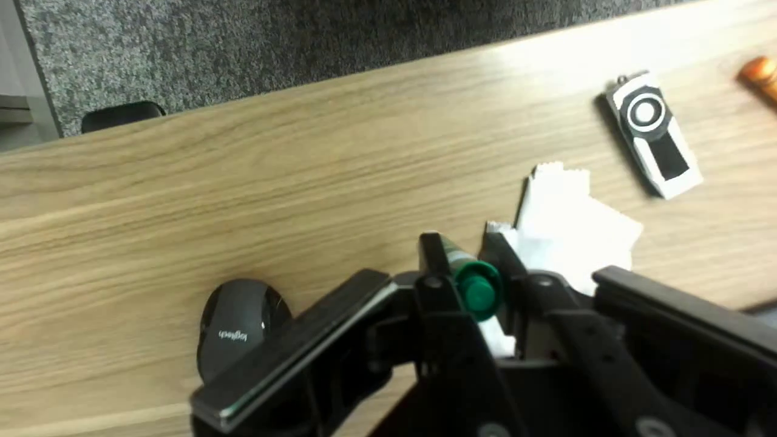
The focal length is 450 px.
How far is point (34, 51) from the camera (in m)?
1.011
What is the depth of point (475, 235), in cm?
31.7
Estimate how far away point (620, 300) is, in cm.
11.8
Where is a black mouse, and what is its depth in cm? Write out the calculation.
Position in the image: (246, 311)
Edge pixels: (198, 345), (274, 289)
Size in pixels = sqrt((274 - 198)^2 + (345 - 289)^2) = 94 px
Actual size: about 6.4 cm
Depth = focal length * actual size / size in pixels = 450 * 6.4 / 94 = 30.6 cm
